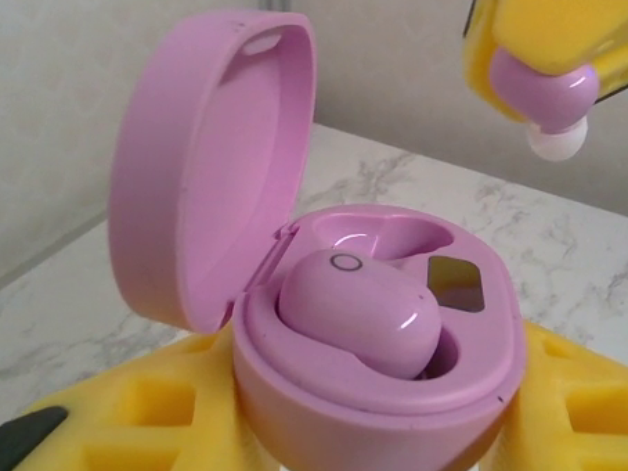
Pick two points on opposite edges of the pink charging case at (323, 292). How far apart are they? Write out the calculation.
Actual span ≈ 6.2 cm
Edge pixels: (144, 71), (467, 470)
Span in the image = √((467 - 144)² + (470 - 71)²) = 513 px
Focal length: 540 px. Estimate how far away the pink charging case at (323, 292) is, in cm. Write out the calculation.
Distance from the camera = focal length · actual span / span in the image = 540 · 6.2 / 513 = 6.5 cm
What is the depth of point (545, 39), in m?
0.096
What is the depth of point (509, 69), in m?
0.102
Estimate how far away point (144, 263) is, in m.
0.065
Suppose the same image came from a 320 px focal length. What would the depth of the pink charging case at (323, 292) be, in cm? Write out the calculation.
Distance from the camera = focal length · actual span / span in the image = 320 · 6.2 / 513 = 3.9 cm
